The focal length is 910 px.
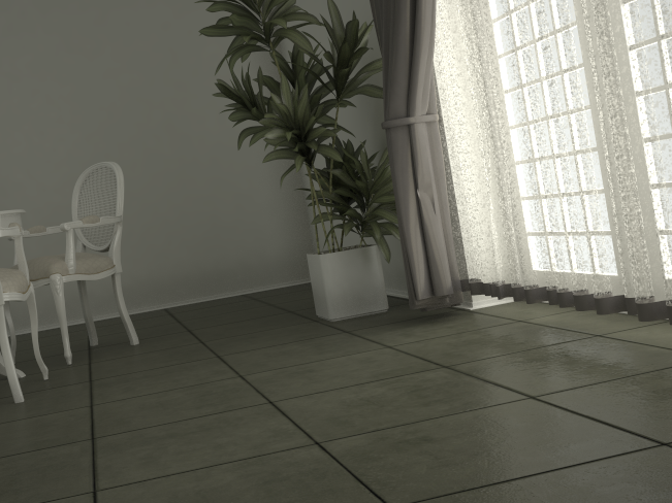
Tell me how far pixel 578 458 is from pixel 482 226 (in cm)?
207

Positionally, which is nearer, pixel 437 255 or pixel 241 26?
pixel 437 255

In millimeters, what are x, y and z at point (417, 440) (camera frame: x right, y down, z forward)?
(200, 470, 2319)

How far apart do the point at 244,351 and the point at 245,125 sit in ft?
11.0

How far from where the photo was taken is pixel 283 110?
15.1 feet

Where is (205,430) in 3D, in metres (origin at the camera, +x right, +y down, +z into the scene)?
(-0.39, 0.54, 2.76)

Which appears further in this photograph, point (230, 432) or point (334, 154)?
point (334, 154)

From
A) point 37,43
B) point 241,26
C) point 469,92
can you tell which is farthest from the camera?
point 37,43

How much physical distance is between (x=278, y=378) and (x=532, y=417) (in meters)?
1.26

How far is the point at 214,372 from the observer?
3758mm

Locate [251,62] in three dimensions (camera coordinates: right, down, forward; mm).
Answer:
(-675, -1513, 7191)

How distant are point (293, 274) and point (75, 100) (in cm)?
219

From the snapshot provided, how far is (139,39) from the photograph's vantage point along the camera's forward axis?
6.95 m

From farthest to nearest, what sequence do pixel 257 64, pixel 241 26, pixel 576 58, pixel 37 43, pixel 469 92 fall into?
pixel 257 64 > pixel 37 43 > pixel 241 26 > pixel 469 92 > pixel 576 58

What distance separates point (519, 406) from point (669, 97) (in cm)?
97

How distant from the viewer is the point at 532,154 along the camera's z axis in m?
3.50

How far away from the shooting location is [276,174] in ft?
23.8

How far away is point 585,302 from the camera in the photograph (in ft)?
10.8

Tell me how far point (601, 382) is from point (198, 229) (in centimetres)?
484

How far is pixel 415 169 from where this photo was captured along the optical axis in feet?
13.7

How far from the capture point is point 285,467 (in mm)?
2247

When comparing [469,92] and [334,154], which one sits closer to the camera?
[469,92]

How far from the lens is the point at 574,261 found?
330cm
